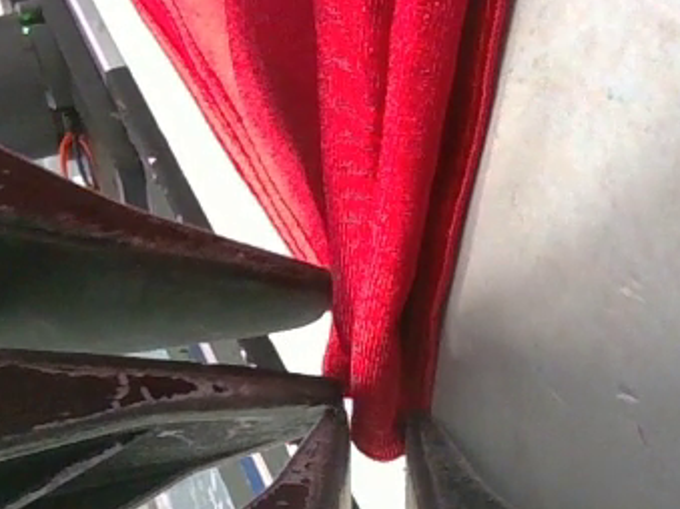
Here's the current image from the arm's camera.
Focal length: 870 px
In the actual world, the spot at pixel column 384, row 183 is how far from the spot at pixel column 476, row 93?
Straight line: 1.9cm.
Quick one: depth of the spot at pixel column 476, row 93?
Its depth is about 9.9cm.
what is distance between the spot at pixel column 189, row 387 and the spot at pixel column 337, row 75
Close to 4.9cm.
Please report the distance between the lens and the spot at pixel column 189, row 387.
Approximately 12.6cm.
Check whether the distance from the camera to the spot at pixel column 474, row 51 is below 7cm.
No.
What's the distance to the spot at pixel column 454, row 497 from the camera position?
Estimated at 9.9cm.
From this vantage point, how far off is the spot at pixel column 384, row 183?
The camera is 11.3cm from the spot at pixel column 384, row 183.
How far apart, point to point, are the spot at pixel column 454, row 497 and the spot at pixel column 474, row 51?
About 5.1cm.
